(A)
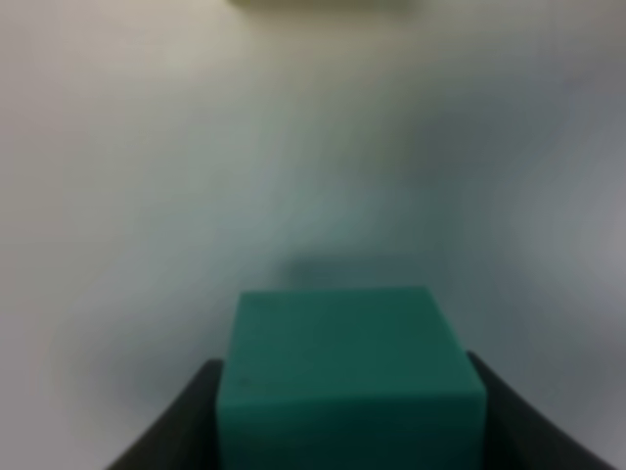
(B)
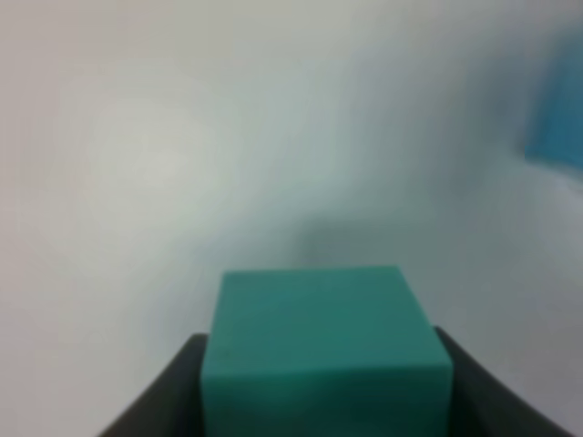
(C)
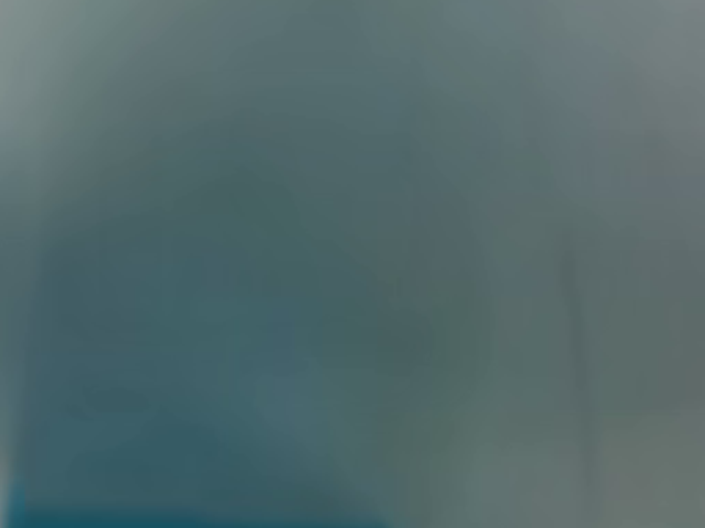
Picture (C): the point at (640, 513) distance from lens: 16.0 cm
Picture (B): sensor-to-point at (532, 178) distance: 16.7 cm
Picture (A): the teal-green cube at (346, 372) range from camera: 10.5 cm
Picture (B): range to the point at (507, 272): 17.1 cm
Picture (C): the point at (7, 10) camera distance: 14.7 cm
